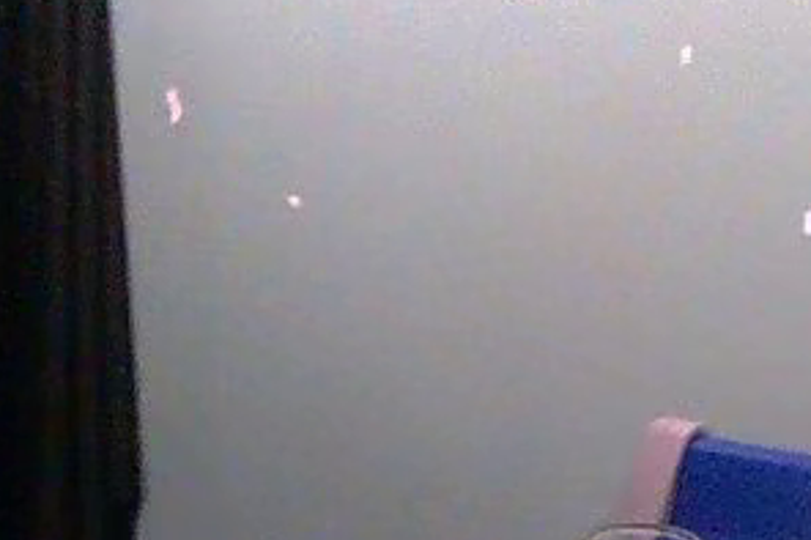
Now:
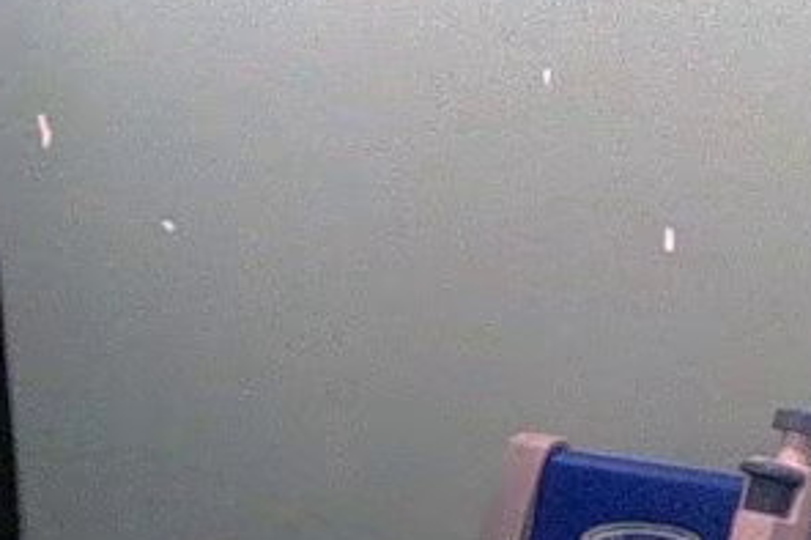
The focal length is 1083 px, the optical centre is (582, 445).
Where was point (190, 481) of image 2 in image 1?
[312, 454]
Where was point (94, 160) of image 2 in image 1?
[221, 138]
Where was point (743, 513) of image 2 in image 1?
out of view
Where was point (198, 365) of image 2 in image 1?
[322, 342]
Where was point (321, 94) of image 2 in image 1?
[450, 74]
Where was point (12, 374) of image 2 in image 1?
[139, 346]
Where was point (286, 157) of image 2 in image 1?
[413, 137]
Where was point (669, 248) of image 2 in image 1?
out of view
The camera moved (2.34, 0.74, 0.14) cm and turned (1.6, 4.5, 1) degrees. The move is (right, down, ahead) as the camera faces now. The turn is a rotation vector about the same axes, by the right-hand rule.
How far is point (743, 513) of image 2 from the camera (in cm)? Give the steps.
In image 1: out of view, so can't triangulate
Estimated depth ≈ 34.3 cm
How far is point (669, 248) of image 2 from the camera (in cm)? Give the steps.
In image 1: out of view, so can't triangulate
Estimated depth ≈ 52.4 cm
